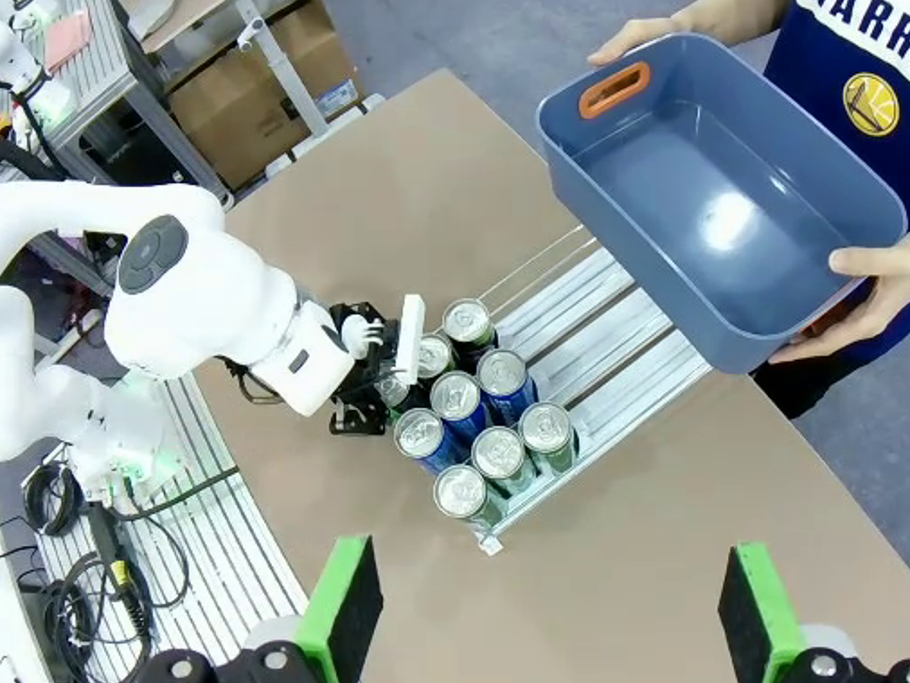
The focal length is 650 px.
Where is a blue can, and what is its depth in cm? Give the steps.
Position in the image: (508, 385)
Opposite edges: (488, 396), (528, 372)
Size in pixels = √((528 - 488)² + (396 - 372)²) = 47 px
True size ≈ 4.7 cm
Distance from the camera = focal length · true size / size in pixels = 650 · 4.7 / 47 = 65.0 cm
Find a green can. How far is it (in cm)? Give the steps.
Position in the image: (547, 430)
Opposite edges: (528, 448), (573, 426)
Size in pixels = √((573 - 528)² + (448 - 426)²) = 50 px
True size ≈ 4.9 cm
Distance from the camera = focal length · true size / size in pixels = 650 · 4.9 / 50 = 63.7 cm
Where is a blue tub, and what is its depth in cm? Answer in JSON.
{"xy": [723, 196], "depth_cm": 57.1}
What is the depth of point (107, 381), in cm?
191.7
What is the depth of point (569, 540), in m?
0.729
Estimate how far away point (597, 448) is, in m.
0.754
